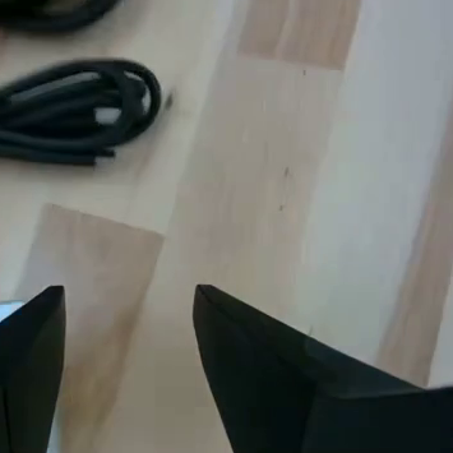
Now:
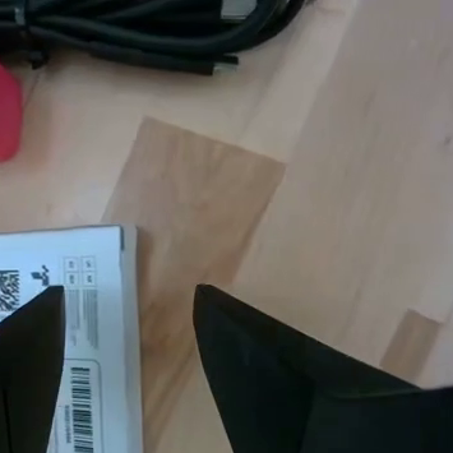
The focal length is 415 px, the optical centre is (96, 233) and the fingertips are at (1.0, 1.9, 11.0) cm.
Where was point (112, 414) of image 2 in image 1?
out of view
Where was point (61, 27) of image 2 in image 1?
out of view
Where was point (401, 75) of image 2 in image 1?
[240, 161]
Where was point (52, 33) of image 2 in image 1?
out of view
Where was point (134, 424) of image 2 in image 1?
out of view
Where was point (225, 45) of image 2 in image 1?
[102, 142]
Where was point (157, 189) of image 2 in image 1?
[61, 265]
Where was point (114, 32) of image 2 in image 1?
[13, 136]
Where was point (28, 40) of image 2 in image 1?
out of view
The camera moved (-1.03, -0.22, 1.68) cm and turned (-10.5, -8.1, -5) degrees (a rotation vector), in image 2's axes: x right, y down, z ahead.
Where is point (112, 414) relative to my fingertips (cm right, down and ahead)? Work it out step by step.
Match in image 1: out of view, so can't triangulate
Estimated depth ≈ 11.6 cm
Right of the camera = (x − centre x) × depth / focal length = (112 − 96) × 11.6 / 415 = 0.4 cm
Down from the camera = (y − centre y) × depth / focal length = (414 − 233) × 11.6 / 415 = 5.1 cm
From the fingertips = (right, down, depth) − fingertips = (0.4, 5.1, 11.6) − (1.0, 1.9, 11.0) = (-0.6, 3.2, 0.6) cm
Would closing now pinch that exact spot? no
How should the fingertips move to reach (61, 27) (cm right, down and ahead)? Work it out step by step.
Match in image 1: out of view, so can't triangulate
Estimated depth ≈ 12.5 cm
Right of the camera = (x − centre x) × depth / focal length = (61 − 96) × 12.5 / 415 = -1.1 cm
Down from the camera = (y − centre y) × depth / focal length = (27 − 233) × 12.5 / 415 = -6.2 cm
From the fingertips = (right, down, depth) − fingertips = (-1.1, -6.2, 12.5) − (1.0, 1.9, 11.0) = (-2.1, -8.1, 1.5) cm
Would closing now pinch that exact spot? no
